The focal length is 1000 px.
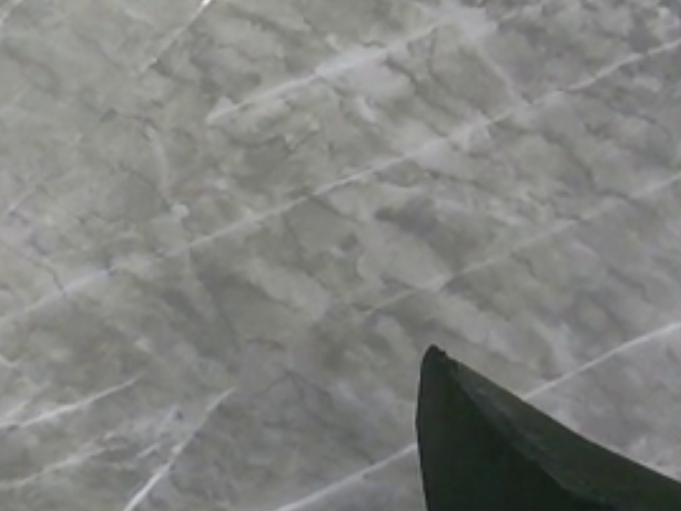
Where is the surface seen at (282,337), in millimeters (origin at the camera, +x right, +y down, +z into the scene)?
(-16, 22, 270)

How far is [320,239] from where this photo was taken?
0.879 feet

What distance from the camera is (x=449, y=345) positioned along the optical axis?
0.28 m

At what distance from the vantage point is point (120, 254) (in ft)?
0.84

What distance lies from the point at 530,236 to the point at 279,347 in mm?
74

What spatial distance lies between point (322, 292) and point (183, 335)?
3.9cm

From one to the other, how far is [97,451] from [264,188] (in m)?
0.08

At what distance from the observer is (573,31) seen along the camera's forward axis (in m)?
0.27

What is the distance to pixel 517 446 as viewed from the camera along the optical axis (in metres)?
0.11

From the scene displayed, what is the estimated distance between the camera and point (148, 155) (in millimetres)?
254

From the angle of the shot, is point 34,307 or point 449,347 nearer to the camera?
point 34,307

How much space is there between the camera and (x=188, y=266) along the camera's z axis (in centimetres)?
26.1

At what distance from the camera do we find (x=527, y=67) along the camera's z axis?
27.2 centimetres

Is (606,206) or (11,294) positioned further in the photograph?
(606,206)

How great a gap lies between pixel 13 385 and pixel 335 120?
0.363ft

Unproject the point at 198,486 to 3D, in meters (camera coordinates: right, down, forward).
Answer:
(-0.039, 0.064, 0.272)

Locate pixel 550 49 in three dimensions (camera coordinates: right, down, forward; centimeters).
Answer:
(5.4, -5.4, 27.3)

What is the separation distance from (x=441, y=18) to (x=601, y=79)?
0.05 m

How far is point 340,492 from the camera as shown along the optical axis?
281 mm

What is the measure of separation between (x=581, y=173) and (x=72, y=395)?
0.489 ft

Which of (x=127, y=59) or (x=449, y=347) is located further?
(x=449, y=347)
